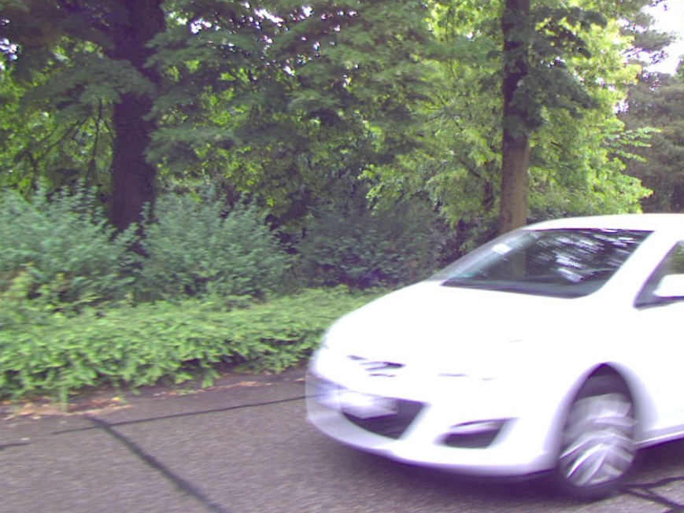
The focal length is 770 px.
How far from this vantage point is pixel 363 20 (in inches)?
337

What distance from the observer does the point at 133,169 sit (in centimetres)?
1313

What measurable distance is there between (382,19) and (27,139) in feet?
36.1

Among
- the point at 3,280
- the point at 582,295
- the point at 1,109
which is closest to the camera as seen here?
the point at 582,295

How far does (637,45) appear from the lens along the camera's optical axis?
125 feet

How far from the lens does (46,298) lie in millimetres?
7274

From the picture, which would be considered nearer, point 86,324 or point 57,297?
point 86,324

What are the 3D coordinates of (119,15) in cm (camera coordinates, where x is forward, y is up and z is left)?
(1077, 333, 321)

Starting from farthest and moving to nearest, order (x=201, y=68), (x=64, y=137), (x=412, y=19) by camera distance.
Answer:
(x=64, y=137), (x=201, y=68), (x=412, y=19)

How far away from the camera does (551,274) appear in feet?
18.0

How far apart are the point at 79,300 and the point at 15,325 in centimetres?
97

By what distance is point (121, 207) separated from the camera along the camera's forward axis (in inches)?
521

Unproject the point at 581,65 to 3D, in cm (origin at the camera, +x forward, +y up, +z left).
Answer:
(2052, 488, -631)

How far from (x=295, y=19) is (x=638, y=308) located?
5590 mm

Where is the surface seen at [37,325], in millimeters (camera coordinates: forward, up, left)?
(6528, -555, 2592)

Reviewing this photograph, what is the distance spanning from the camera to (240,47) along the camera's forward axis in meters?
9.27

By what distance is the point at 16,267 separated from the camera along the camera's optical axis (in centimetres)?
669

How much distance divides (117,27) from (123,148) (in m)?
1.95

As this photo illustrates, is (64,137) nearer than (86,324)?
No

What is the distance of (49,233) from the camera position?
24.0 feet

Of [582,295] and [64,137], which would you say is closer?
[582,295]

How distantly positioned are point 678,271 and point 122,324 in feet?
14.9

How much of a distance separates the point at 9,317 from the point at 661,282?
504 centimetres
